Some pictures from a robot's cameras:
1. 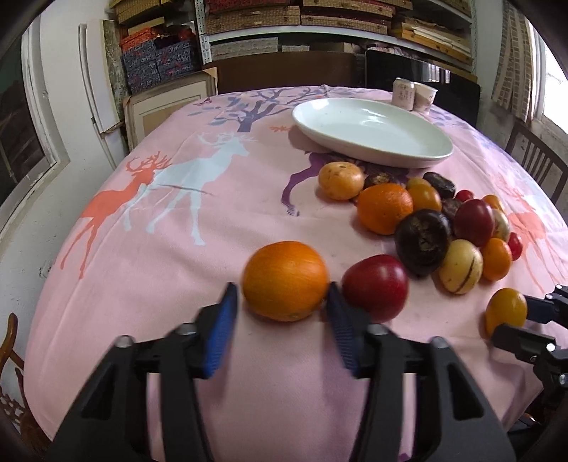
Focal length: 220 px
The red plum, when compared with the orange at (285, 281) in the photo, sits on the right.
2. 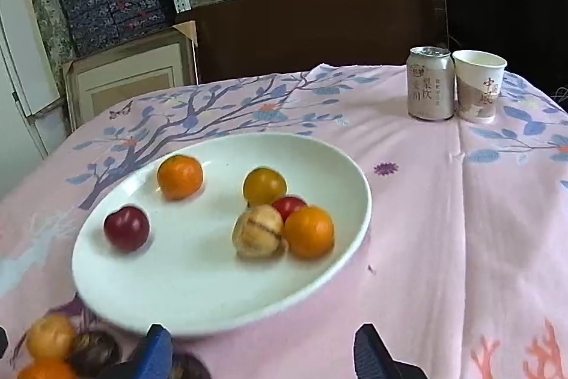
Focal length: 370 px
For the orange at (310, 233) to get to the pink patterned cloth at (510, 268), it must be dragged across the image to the right.
